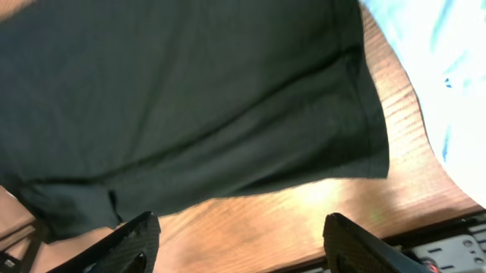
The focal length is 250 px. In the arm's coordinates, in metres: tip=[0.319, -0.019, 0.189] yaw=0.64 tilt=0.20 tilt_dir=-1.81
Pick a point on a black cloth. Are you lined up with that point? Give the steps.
Black cloth: pixel (181, 101)
Spot straight below the gripper: (270, 72)
Error right in the image: about -0.105 m
Error up in the image: about -0.043 m
Image right, in the arm's axes = (cos(yaw), sin(yaw)) = (cos(0.64), sin(0.64)) = (0.802, 0.597)
Image up, in the arm's axes = (-sin(yaw), cos(yaw)) = (-0.597, 0.802)
Move = error right * image right + error up * image up = -0.105 * (0.802, 0.597) + (-0.043) * (-0.597, 0.802) = (-0.059, -0.097) m
Goal = tip + move = (0.319, -0.019) + (-0.059, -0.097) = (0.260, -0.116) m
Length of the move = sqrt((-0.059)^2 + (-0.097)^2) = 0.114 m
Lined up (within 0.02 m)? 0.114 >= 0.02, so no
